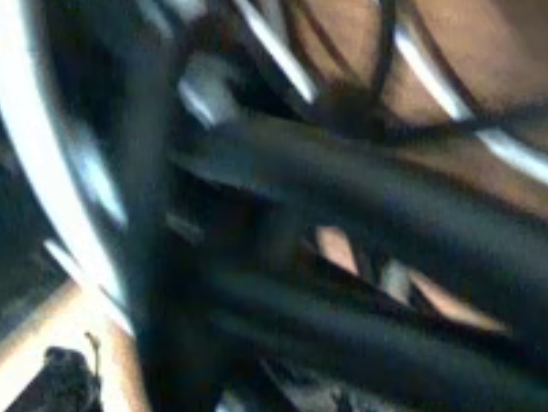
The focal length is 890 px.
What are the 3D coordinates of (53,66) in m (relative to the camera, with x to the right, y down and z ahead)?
(-0.025, -0.015, 0.096)

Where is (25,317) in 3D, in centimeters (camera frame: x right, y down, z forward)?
(-2.9, 1.3, 10.3)

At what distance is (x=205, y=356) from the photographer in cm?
9.6

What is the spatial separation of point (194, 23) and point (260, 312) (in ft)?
0.11

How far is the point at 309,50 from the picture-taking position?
7.14 inches

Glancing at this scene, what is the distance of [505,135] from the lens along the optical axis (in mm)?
148

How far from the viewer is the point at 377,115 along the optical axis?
17.3 cm

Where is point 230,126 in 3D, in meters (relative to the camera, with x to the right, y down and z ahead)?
(-0.005, -0.009, 0.094)

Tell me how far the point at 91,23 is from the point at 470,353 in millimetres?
54

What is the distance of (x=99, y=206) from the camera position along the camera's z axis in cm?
9.6

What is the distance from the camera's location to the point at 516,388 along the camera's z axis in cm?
7.6

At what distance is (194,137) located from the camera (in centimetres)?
9.4

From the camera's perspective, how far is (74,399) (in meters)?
0.09

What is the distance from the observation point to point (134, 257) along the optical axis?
3.72 inches

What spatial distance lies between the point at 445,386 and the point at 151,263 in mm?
33
